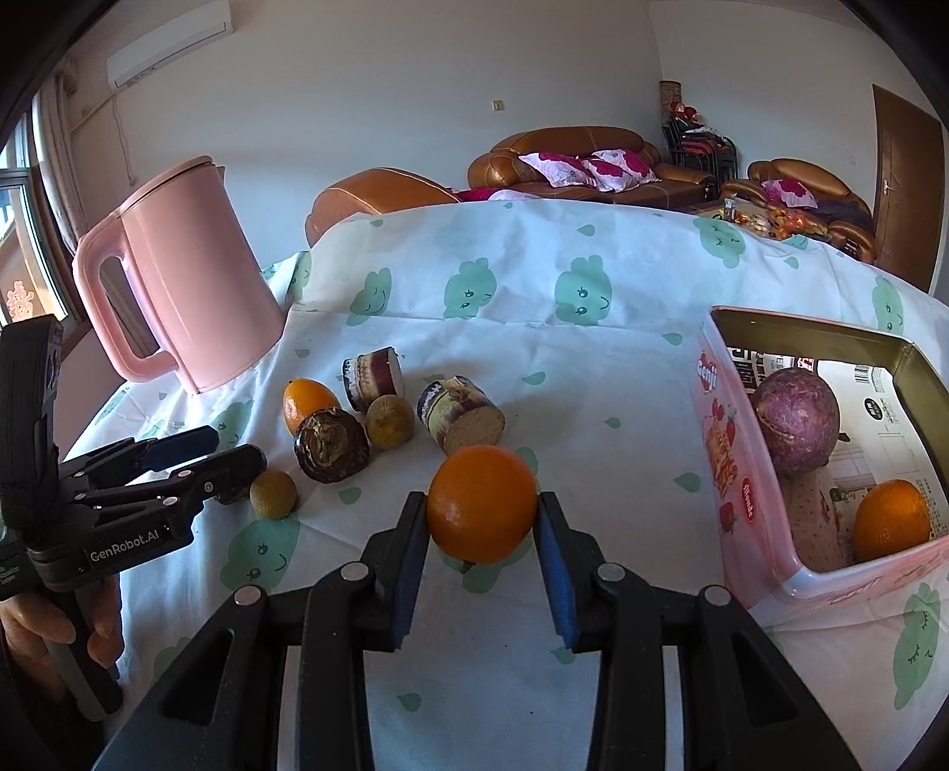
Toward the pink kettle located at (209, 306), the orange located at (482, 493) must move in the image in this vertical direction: up.
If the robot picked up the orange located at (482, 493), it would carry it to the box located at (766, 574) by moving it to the right in the frame.
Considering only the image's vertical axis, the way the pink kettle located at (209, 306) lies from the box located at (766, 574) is up.
